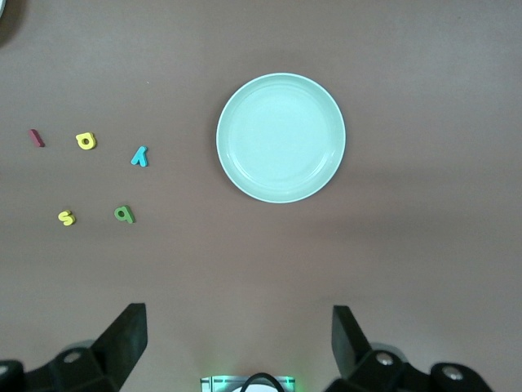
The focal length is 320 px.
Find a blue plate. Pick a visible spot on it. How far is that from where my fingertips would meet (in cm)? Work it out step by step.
Where the fingertips would meet: at (242, 312), depth: about 16.4 cm
Blue plate: at (281, 135), depth: about 50.3 cm
Ahead = object depth - fingertip depth = 50.3 - 16.4 = 33.9 cm
Right of the fingertips: about 4.1 cm
Down from the fingertips: about -15.8 cm
Straight-line distance = sqrt(ahead^2 + right^2 + down^2) = sqrt(33.9^2 + 4.1^2 + (-15.8)^2) = 37.6 cm
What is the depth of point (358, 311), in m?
0.612
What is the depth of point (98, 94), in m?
0.483
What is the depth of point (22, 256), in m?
0.564
